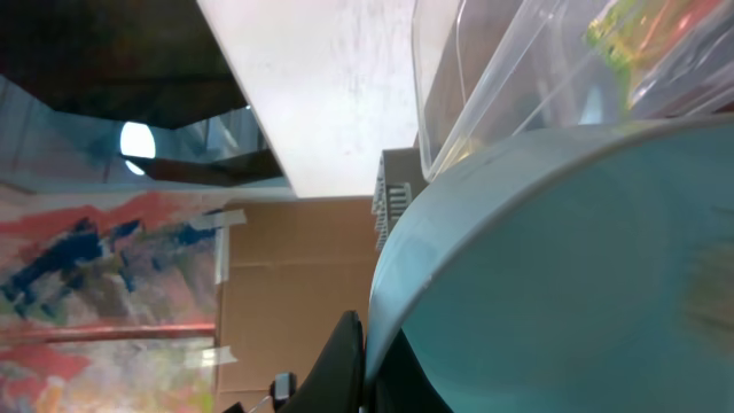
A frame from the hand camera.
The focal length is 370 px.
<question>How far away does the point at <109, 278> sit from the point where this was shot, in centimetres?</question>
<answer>130.6</answer>
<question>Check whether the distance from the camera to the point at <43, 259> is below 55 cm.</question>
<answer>no</answer>
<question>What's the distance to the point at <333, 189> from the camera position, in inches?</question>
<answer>48.5</answer>
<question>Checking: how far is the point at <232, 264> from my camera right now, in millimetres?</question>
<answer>1302</answer>
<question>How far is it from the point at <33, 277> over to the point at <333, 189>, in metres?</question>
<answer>1.116</answer>
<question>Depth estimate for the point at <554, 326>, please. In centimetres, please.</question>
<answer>14.1</answer>
